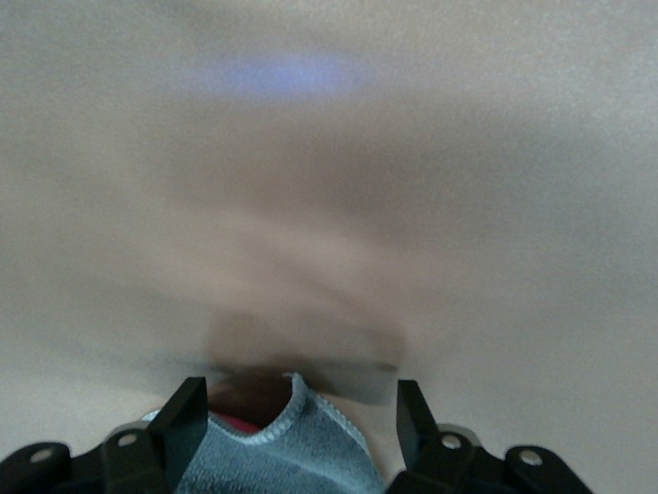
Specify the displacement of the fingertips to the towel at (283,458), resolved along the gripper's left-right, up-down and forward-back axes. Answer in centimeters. Left 0.8 cm, down 2.1 cm, back 1.2 cm
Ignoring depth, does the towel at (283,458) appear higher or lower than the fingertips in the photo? Lower
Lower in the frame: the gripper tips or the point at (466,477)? The point at (466,477)
